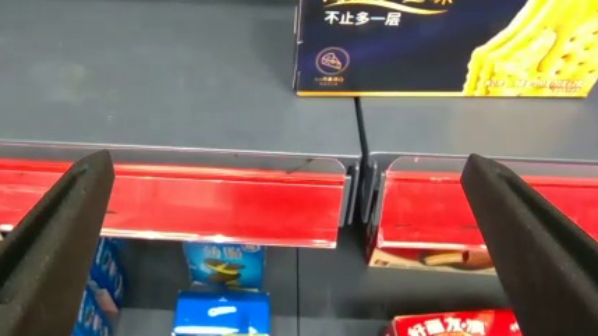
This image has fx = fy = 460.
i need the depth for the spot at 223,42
0.278m.
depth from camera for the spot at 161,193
0.218m.
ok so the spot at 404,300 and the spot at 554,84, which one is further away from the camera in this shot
The spot at 404,300.
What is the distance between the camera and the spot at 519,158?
0.228m.
